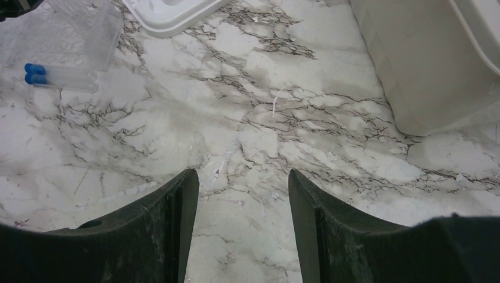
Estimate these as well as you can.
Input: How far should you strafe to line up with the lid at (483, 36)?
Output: Right by 126mm
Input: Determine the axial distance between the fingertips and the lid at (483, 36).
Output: 46mm
